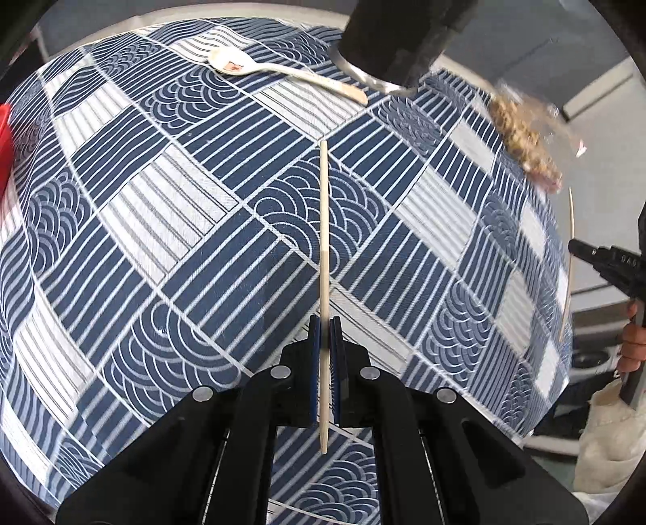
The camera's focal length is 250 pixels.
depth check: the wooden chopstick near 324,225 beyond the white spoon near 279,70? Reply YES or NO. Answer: NO.
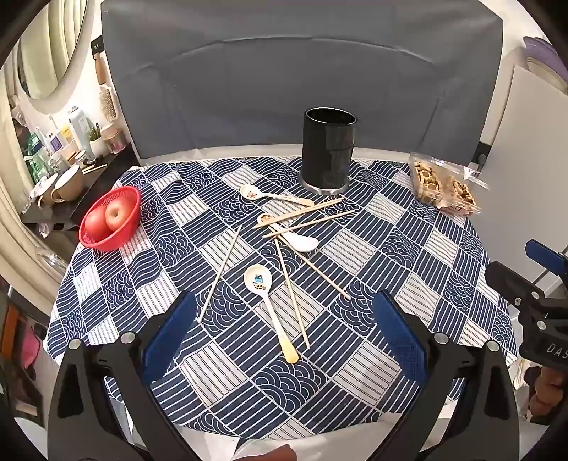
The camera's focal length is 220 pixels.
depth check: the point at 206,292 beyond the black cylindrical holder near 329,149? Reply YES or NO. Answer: NO.
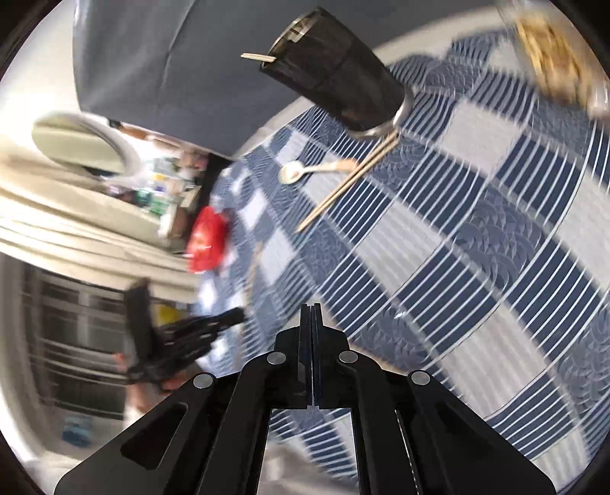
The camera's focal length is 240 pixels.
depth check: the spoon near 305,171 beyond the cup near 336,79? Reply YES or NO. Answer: YES.
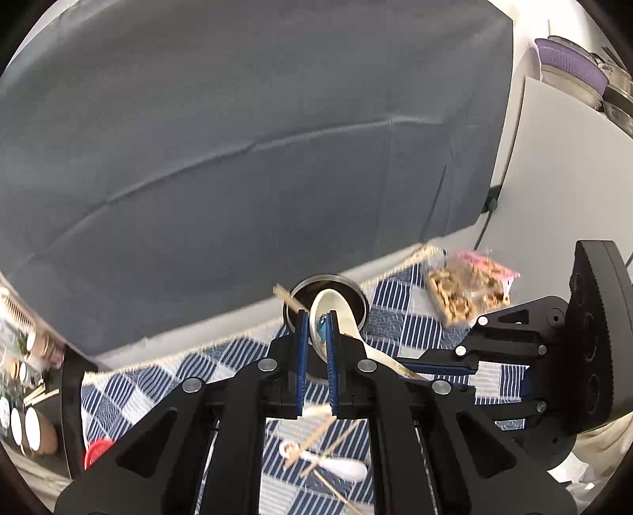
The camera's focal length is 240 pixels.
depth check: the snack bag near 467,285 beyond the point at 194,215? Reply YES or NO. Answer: YES.
